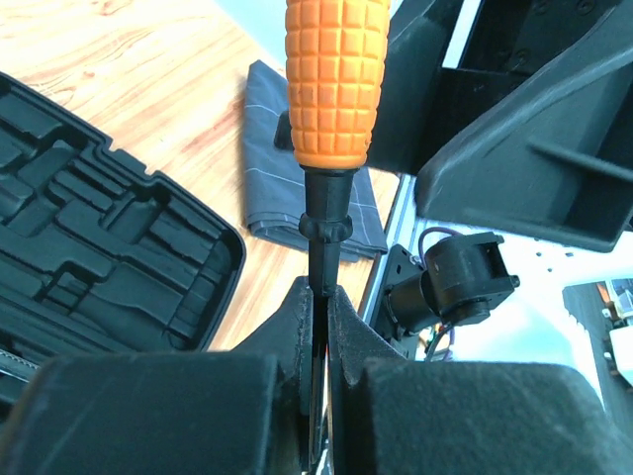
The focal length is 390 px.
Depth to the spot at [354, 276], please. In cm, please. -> Maybe 47.4 cm.
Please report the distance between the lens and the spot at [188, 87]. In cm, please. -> About 44.4 cm.
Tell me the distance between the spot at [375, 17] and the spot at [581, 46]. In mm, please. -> 56 mm or so.
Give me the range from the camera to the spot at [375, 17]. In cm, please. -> Roughly 8.8 cm.
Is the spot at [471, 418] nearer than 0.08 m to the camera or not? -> Yes
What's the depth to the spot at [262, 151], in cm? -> Roughly 44.3 cm from the viewpoint.
